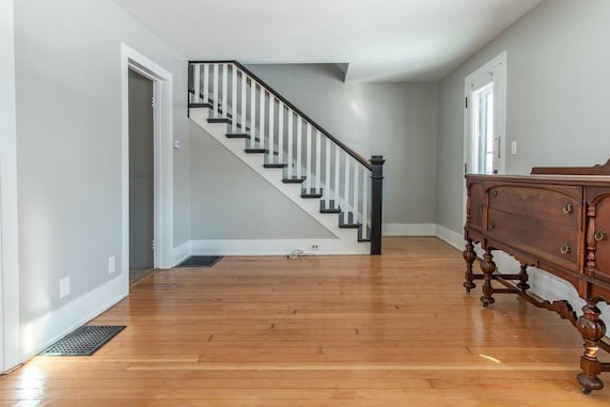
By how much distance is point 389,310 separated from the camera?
2.89 metres

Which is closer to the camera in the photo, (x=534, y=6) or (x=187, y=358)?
(x=187, y=358)

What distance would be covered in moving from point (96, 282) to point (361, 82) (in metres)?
4.81

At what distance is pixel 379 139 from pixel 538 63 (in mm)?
3191

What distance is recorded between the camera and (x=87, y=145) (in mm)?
2778

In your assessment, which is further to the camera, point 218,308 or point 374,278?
point 374,278

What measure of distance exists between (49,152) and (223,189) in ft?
8.49

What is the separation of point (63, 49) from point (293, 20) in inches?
73.4

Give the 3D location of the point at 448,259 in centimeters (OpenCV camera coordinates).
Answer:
(172, 67, 454)

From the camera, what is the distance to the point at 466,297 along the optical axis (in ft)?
10.3

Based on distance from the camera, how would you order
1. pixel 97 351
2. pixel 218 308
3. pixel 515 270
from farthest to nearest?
1. pixel 515 270
2. pixel 218 308
3. pixel 97 351

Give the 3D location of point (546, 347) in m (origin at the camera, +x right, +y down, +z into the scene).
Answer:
(1.44, 0.86, 2.25)

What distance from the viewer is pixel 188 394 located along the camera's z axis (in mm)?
1822

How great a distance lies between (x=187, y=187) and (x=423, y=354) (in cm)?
360

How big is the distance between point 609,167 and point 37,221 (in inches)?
137

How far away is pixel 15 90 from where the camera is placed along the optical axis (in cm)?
210

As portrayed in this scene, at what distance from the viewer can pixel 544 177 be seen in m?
2.00

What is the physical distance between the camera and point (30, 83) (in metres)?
2.22

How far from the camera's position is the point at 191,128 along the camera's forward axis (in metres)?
4.87

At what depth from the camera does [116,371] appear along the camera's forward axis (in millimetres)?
2059

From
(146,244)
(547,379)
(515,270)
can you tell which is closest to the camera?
(547,379)

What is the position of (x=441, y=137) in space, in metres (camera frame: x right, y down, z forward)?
(2.16, -1.05, 5.93)

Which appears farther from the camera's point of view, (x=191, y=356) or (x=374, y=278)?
(x=374, y=278)
